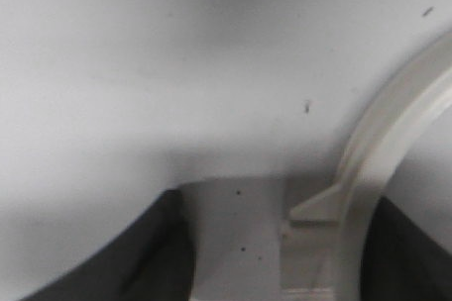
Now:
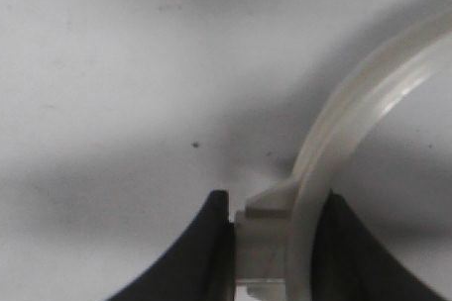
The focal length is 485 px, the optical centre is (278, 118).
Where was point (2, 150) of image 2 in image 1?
out of view
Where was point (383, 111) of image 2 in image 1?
moved
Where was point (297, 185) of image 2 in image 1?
moved
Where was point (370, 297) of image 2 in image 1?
on the gripper
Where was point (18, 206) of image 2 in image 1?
out of view
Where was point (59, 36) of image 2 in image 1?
out of view
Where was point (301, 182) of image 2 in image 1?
moved
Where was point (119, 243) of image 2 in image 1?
out of view
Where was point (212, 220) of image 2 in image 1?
on the gripper
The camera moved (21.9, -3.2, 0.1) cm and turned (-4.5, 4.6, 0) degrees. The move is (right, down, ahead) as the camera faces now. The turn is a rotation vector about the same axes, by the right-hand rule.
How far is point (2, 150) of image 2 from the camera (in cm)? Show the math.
Same point in image 1: out of view, so can't triangulate
Estimated depth ~ 12.7 cm
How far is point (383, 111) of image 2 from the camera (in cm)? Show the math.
Same point in image 1: it moved, so can't triangulate
Estimated depth ~ 11.6 cm
